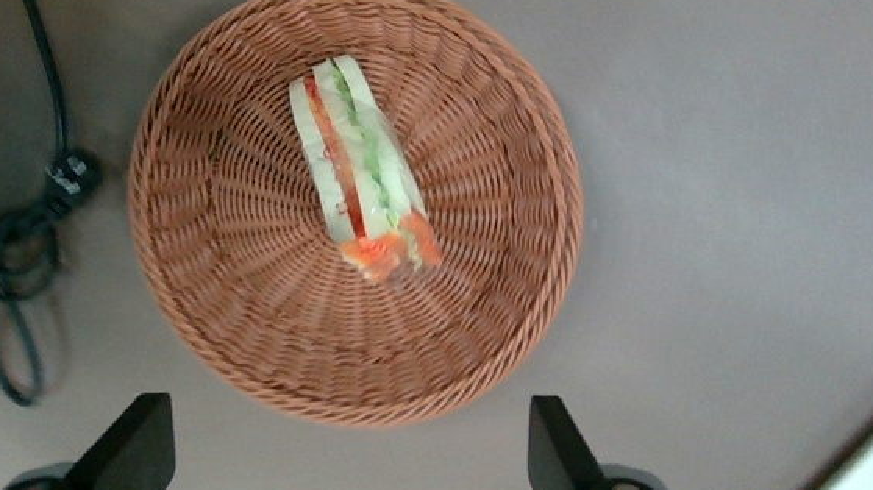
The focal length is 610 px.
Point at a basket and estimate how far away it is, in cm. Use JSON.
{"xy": [227, 294], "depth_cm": 44.5}
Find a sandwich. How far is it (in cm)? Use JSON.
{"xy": [356, 170], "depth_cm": 33.0}
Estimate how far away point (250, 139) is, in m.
0.429
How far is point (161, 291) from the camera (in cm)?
41.3
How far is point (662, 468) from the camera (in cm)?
46.0
